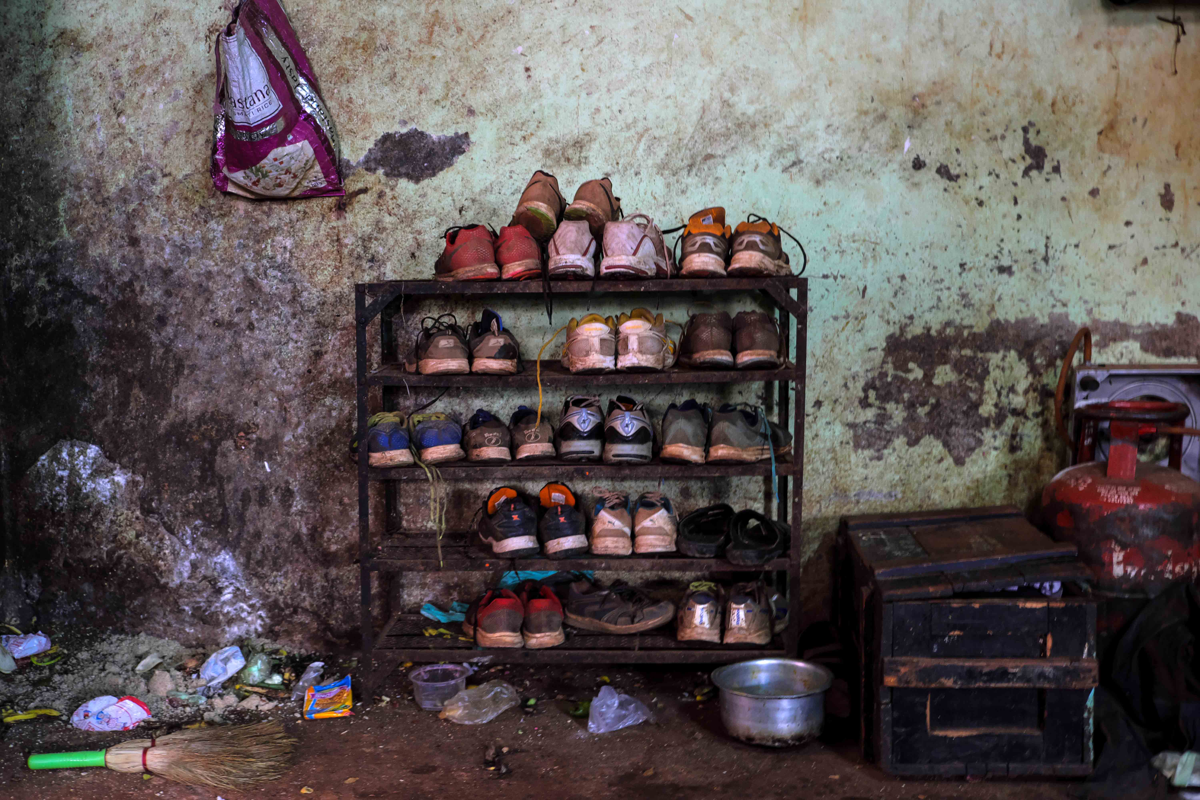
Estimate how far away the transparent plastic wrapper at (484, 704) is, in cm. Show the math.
Edge pixels: (439, 717), (516, 691)
Actual size across the line of sight ≈ 28.9 cm
Apparent size = √((516 - 439)² + (717 - 691)²) = 81 px
Focal length ≈ 870 px
Distance from the camera = focal length × actual size / apparent size = 870 × 28.9 / 81 = 310.4 cm
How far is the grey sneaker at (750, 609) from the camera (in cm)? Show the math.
Edge pixels: (752, 581), (752, 643)
Actual size across the line of sight ≈ 22.1 cm
Apparent size = 643 - 581 = 62 px
Distance from the camera = focal length × actual size / apparent size = 870 × 22.1 / 62 = 310.1 cm
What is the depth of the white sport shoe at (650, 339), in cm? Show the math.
Edge pixels: (644, 308), (644, 371)
Actual size across the line of sight ≈ 21.7 cm
Apparent size = 371 - 308 = 63 px
Distance from the camera = focal length × actual size / apparent size = 870 × 21.7 / 63 = 299.7 cm
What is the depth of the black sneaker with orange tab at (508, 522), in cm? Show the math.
Edge pixels: (506, 487), (506, 558)
Actual size across the line of sight ≈ 25.1 cm
Apparent size = 558 - 487 = 71 px
Distance from the camera = focal length × actual size / apparent size = 870 × 25.1 / 71 = 307.6 cm
